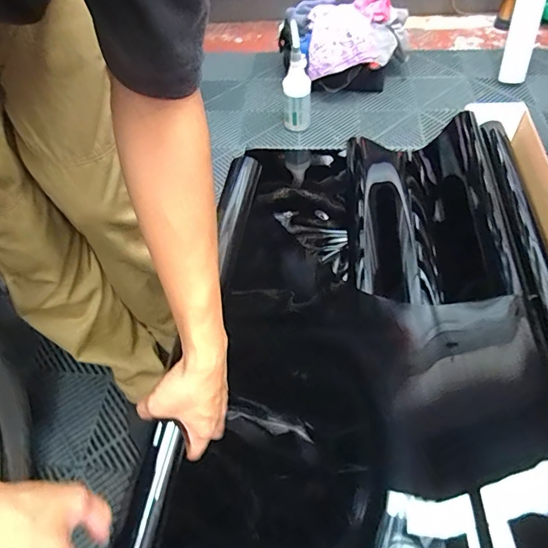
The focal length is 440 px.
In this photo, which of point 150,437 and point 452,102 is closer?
point 150,437

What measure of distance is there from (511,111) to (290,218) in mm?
681

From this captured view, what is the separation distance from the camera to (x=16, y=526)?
0.287 m

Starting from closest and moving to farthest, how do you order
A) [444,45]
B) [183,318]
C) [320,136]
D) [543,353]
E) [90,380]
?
[183,318] → [543,353] → [90,380] → [320,136] → [444,45]

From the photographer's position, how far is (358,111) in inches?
58.88

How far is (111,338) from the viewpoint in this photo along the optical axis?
81.2 cm

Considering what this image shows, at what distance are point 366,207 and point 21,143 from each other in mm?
936

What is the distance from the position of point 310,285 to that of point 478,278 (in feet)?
1.396

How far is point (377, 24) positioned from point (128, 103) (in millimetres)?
1337

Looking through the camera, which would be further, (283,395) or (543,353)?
(283,395)

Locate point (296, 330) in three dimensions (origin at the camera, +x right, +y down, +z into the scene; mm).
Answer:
(60, 153, 1184)

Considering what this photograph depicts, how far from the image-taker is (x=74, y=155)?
50.4 centimetres

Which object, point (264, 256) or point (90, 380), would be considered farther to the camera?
point (264, 256)

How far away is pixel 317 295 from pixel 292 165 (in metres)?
0.613

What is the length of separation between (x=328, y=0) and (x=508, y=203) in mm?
952

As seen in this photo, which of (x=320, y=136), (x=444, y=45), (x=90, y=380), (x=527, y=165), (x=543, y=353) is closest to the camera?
(x=543, y=353)

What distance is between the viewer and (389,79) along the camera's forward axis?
62.73 inches

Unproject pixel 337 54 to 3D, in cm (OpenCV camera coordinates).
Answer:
(20.5, -70.6, 142.0)

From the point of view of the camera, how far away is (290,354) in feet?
3.771

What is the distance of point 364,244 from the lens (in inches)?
48.19

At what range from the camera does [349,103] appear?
1.511m

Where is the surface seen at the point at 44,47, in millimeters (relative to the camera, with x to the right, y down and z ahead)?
(-234, -230, 449)

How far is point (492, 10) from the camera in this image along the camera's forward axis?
176.2cm
